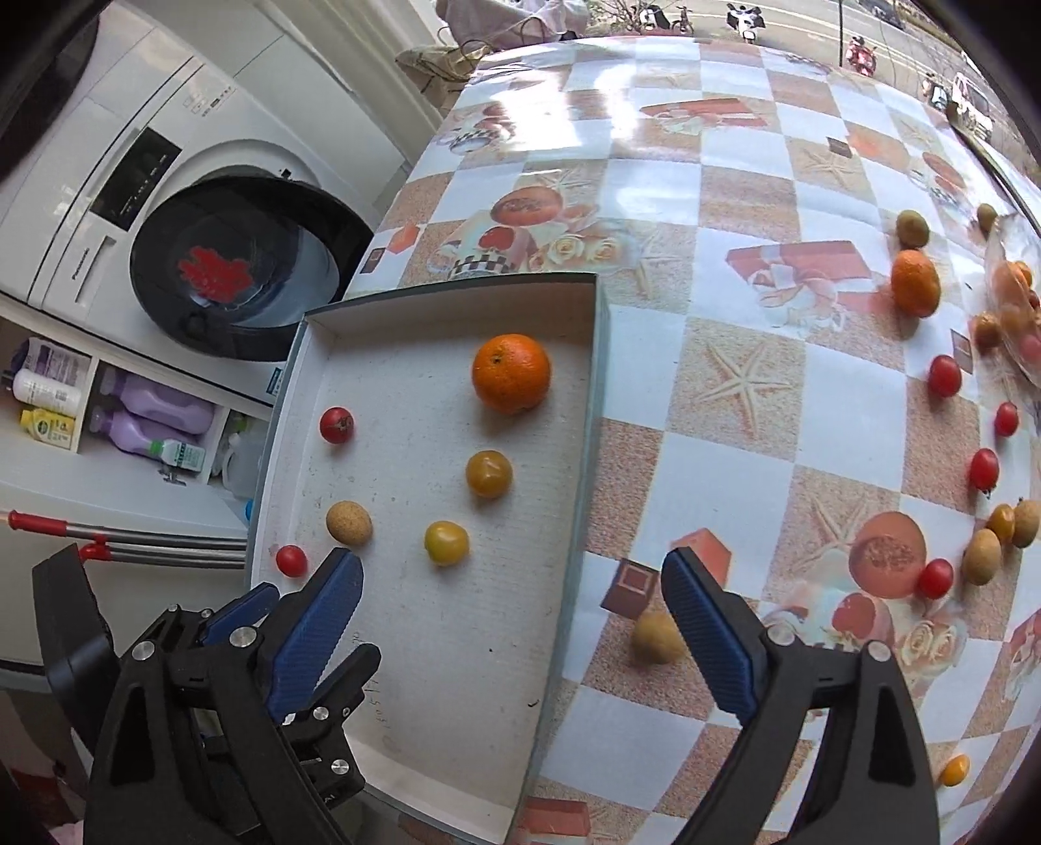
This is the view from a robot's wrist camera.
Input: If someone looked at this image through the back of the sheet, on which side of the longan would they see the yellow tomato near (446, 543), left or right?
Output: right
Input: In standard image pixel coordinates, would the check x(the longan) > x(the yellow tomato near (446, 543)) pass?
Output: yes
